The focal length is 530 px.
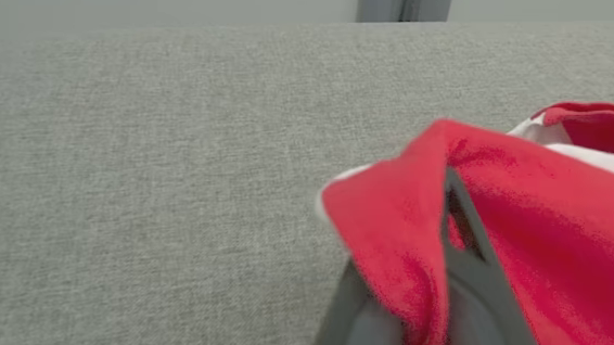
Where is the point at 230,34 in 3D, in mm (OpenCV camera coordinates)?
(-35, -68, 271)

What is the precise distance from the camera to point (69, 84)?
0.800 feet

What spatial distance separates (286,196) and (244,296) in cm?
4.0

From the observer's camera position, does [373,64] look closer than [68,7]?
Yes

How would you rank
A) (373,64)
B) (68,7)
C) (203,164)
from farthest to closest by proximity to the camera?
(68,7), (373,64), (203,164)

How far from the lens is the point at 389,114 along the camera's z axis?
22.8 centimetres

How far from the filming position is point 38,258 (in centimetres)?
18.4

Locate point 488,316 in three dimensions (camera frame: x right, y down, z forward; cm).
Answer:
(2.4, 1.9, 6.9)

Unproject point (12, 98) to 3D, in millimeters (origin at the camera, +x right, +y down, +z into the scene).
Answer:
(-113, -30, 237)

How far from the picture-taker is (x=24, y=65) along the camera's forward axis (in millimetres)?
255

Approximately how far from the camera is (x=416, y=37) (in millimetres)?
272

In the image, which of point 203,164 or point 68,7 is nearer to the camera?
point 203,164

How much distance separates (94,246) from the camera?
18.6cm

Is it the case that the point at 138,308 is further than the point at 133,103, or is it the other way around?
the point at 133,103

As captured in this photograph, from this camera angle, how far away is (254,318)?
168 millimetres

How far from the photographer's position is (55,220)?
194 mm

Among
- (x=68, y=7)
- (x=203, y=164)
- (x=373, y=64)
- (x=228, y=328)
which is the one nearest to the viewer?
(x=228, y=328)

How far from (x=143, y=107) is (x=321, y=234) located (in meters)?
0.095

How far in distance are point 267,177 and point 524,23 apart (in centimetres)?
18.7

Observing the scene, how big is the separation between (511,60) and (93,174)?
19.4 centimetres

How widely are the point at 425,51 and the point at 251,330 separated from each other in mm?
163

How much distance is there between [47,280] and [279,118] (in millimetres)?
96

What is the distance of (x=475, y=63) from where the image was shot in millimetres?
256
